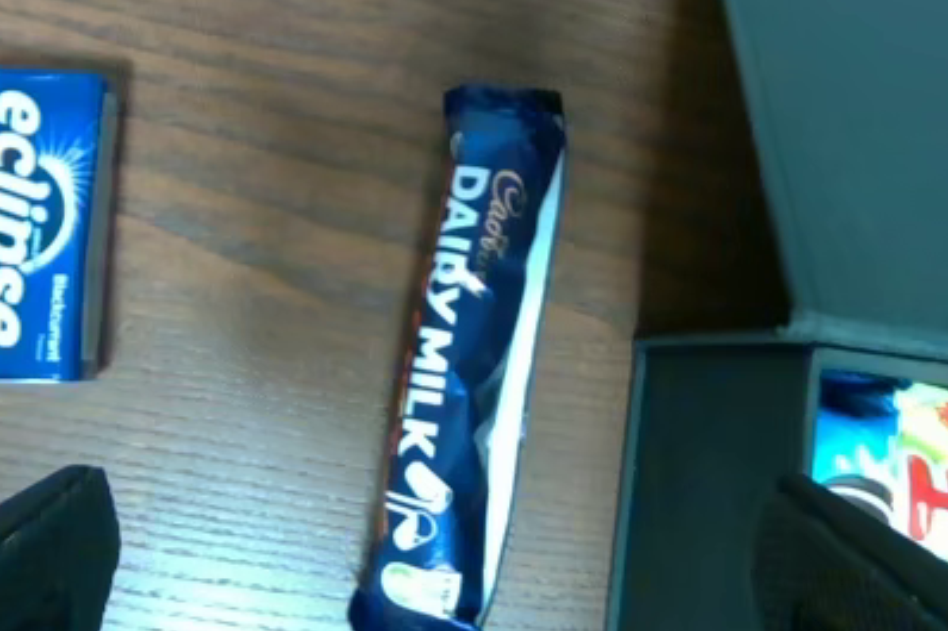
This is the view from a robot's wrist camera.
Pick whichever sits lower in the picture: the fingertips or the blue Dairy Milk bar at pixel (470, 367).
The fingertips
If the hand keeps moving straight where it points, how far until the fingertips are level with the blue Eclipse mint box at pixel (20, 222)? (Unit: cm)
Roughly 9.6 cm
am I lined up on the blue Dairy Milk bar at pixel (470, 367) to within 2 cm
No
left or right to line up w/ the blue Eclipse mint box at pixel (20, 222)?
Left
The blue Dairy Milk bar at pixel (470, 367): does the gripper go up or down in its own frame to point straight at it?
Down
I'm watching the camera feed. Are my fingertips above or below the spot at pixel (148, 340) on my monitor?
Below
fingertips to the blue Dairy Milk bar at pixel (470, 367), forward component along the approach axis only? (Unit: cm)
Roughly 8.5 cm
